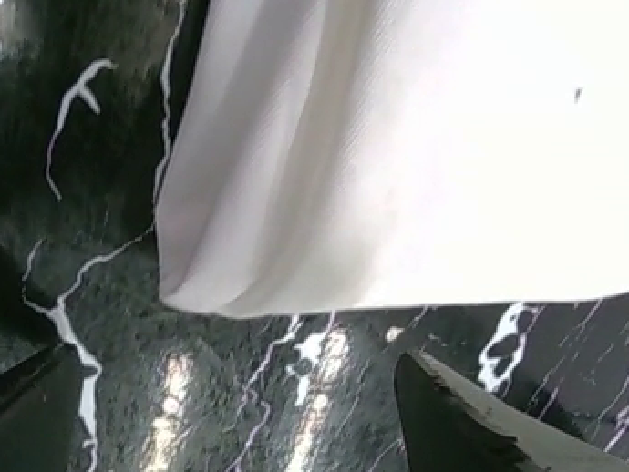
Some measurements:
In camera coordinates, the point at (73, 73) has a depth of 12.3 centimetres.
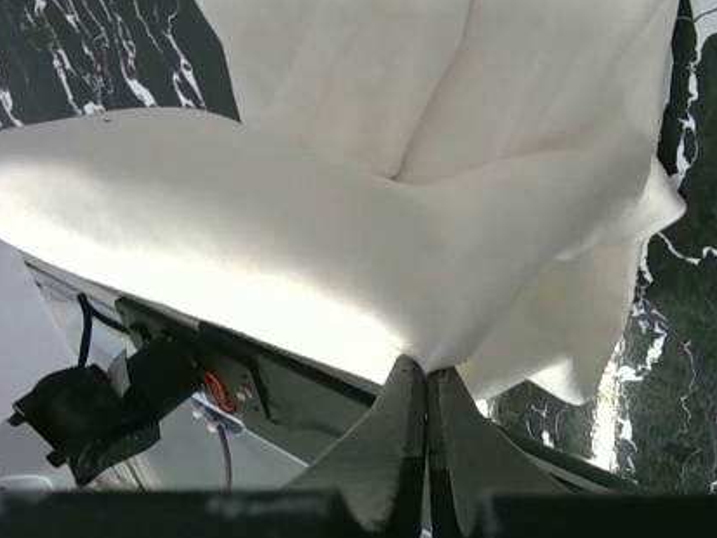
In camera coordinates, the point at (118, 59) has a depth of 46.9 centimetres.
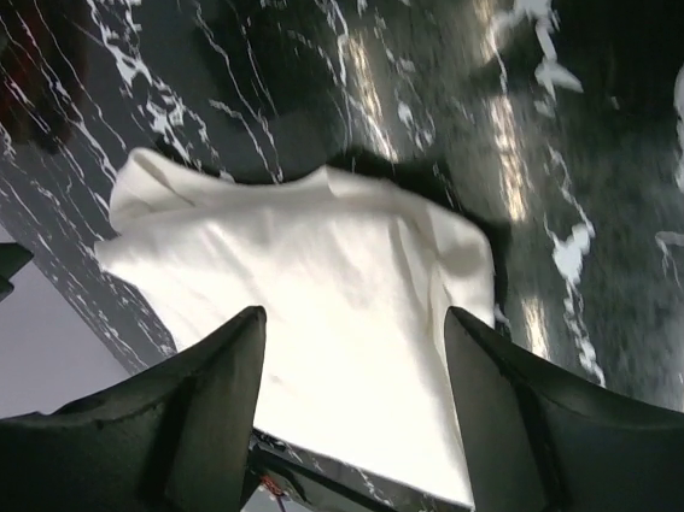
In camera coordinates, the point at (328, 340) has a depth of 24.9 centimetres.
